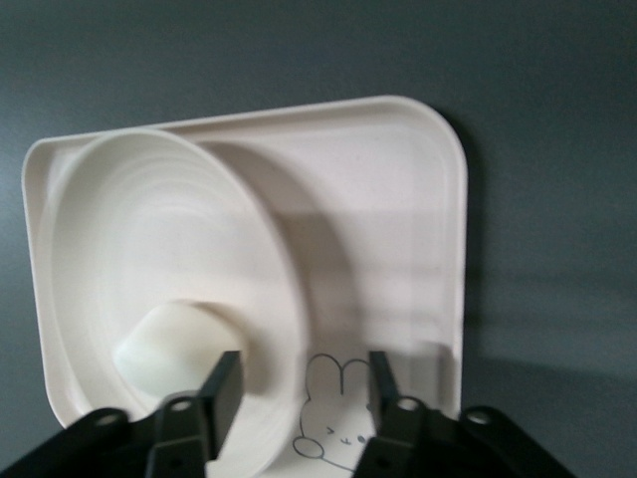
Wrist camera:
### Work out whether the bun at column 164, row 350 or the plate at column 149, row 218 is the more distant one. Use a full sentence.
Of the bun at column 164, row 350 and the plate at column 149, row 218, the one farther from the camera is the plate.

### Work out whether the surface at column 246, row 418 or the surface at column 334, row 276 is the more distant one. Use a full sentence.
Of the surface at column 246, row 418 and the surface at column 334, row 276, the one farther from the camera is the surface at column 246, row 418.

### Work out whether the surface at column 180, row 252 or the surface at column 512, row 389 is the more distant one. Use a full sentence.
Of the surface at column 180, row 252 and the surface at column 512, row 389, the one farther from the camera is the surface at column 180, row 252.

### Work out whether the surface at column 519, row 429 or the surface at column 510, row 375 is the more distant one. Use a full sentence.
Of the surface at column 519, row 429 and the surface at column 510, row 375, the one farther from the camera is the surface at column 510, row 375.

### The bun at column 164, row 350 is how far from the plate at column 149, row 218? In metres, please. Use a full sentence.
Going straight from the plate at column 149, row 218 to the bun at column 164, row 350 covers 0.085 m.

### Where along the depth axis is the surface at column 198, row 97, counting from the camera? In metres, please. Use a full sentence.
The range from the camera to the surface at column 198, row 97 is 0.218 m.

### How long would a straight line from the surface at column 246, row 418 to the surface at column 519, row 429 be? In metres, please. Use a full sentence.
The vector from the surface at column 246, row 418 to the surface at column 519, row 429 has a length of 0.172 m.

